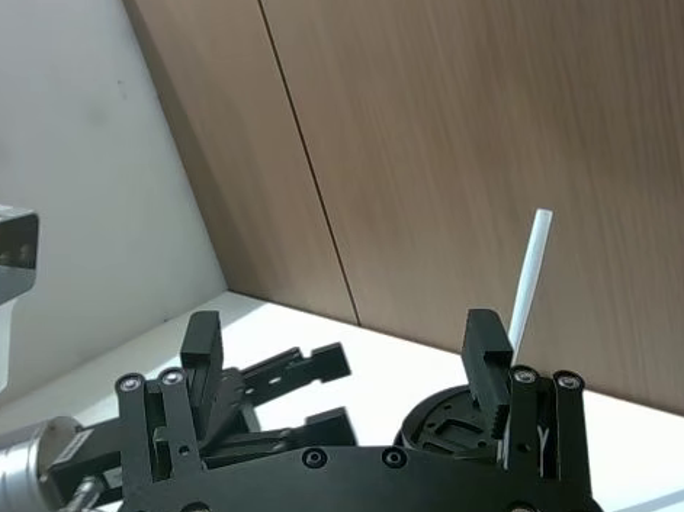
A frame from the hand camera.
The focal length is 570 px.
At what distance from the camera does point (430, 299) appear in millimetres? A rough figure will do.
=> The distance from the camera to point (430, 299) is 579 mm.
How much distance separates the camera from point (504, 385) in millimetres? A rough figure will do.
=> Point (504, 385) appears at a camera distance of 157 mm.
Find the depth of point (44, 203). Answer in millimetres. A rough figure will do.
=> Point (44, 203) lies at roughly 831 mm from the camera.
